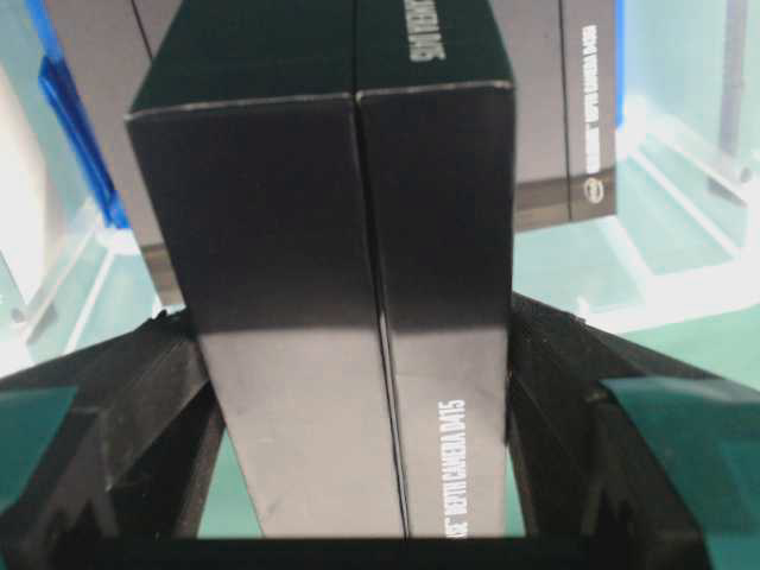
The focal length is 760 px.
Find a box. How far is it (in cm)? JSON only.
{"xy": [434, 74], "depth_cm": 10.1}
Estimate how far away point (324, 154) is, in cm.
10.4
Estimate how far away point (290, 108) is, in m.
0.099
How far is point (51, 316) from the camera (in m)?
0.323
